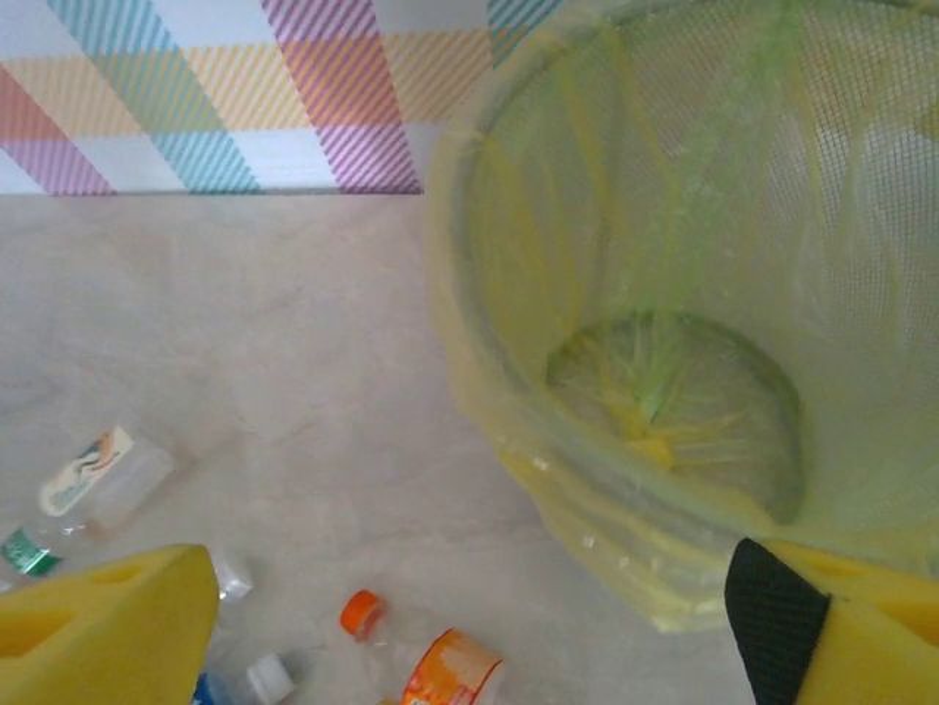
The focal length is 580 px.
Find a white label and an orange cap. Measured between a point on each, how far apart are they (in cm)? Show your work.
White label: at (77, 478), depth: about 43.3 cm
Orange cap: at (367, 608), depth: about 39.3 cm
Difference in the image plane: about 24.1 cm
Depth difference = 43.3 - 39.3 = 4.0 cm
Straight-line distance = sqrt(difference in the image plane^2 + depth difference^2) = sqrt(24.1^2 + 4.0^2) = 24.4 cm
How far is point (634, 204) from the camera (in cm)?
37.1
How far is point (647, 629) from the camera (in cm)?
39.7
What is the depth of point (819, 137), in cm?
31.2
